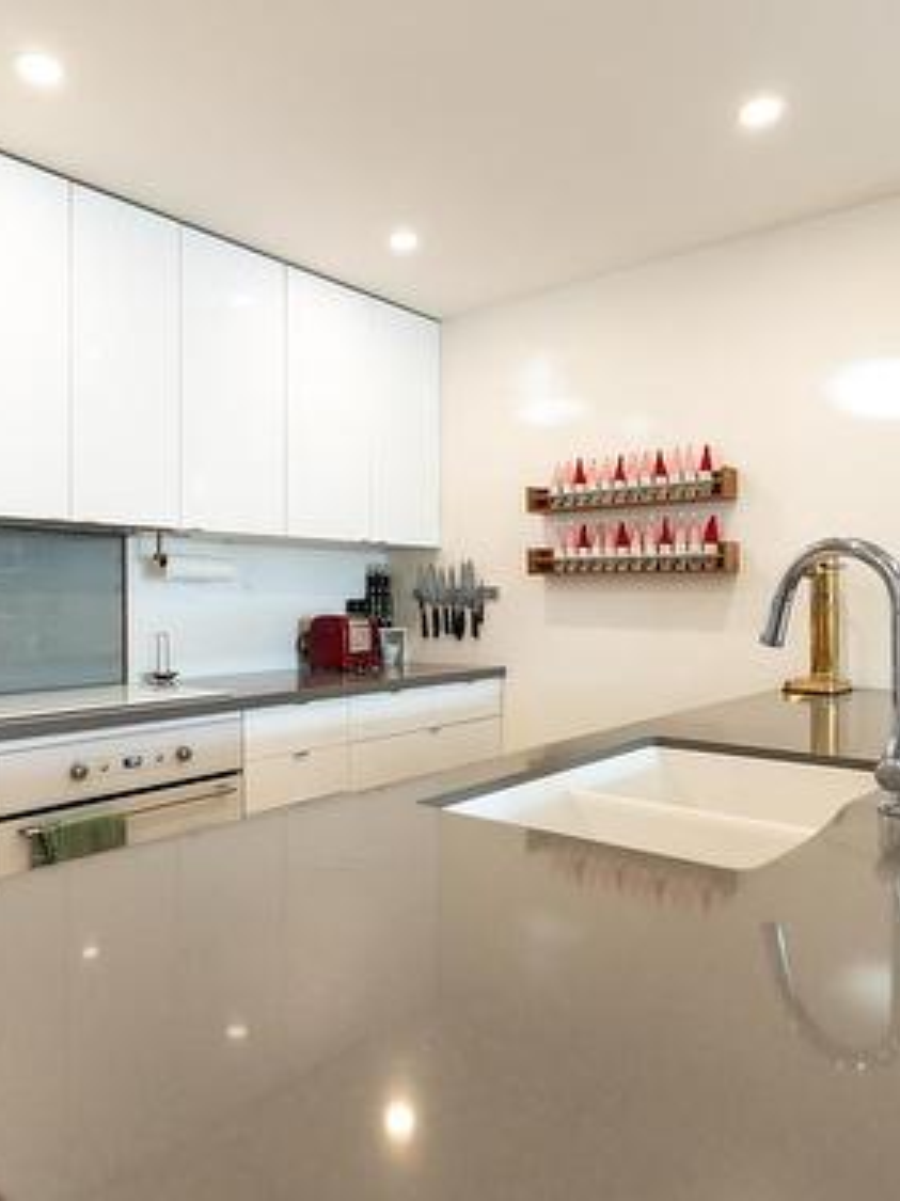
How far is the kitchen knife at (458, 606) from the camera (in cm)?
354.3
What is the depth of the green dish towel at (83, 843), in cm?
203.5
